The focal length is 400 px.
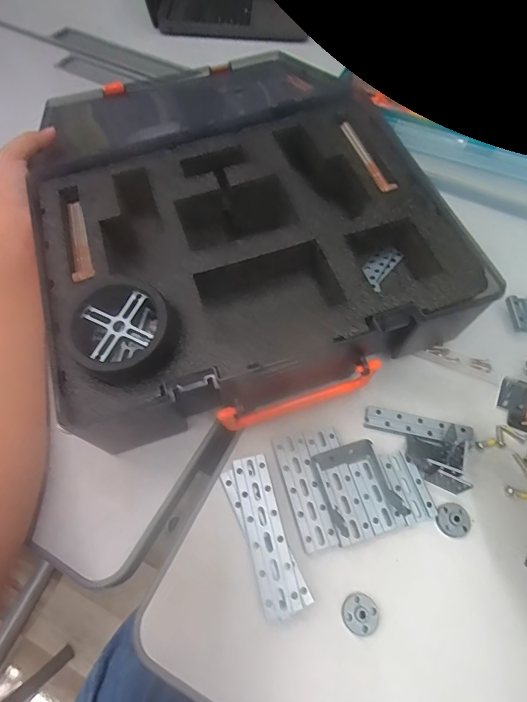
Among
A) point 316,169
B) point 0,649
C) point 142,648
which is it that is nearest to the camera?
point 142,648

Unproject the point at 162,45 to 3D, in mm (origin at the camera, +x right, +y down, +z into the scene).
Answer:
(-153, -461, 600)

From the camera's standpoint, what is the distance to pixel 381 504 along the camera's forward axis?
27.5 centimetres

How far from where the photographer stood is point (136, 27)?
1.946 ft

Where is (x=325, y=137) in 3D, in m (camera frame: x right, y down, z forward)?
(0.053, -0.182, 0.340)

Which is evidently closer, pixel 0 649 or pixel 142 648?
pixel 142 648

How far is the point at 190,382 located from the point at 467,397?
224 millimetres

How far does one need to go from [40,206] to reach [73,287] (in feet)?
0.289

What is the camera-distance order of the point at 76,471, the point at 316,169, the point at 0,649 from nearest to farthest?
the point at 76,471 < the point at 316,169 < the point at 0,649

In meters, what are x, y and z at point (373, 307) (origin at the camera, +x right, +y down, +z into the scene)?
(0.075, -0.030, 0.271)

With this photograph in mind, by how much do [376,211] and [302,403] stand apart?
15.7cm

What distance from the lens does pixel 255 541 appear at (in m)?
0.255

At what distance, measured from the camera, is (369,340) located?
0.319 m

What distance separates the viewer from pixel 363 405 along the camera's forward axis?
316 millimetres

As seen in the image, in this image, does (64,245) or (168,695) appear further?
(168,695)

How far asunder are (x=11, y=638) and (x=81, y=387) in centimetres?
78.1

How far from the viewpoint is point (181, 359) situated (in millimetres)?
256

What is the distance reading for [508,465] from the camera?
0.969 ft

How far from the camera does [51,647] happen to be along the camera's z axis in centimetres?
73.6

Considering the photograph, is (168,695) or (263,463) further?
(168,695)

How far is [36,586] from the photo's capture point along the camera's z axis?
75.8cm

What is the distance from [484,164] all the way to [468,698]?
474 mm

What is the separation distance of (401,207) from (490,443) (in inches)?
7.57
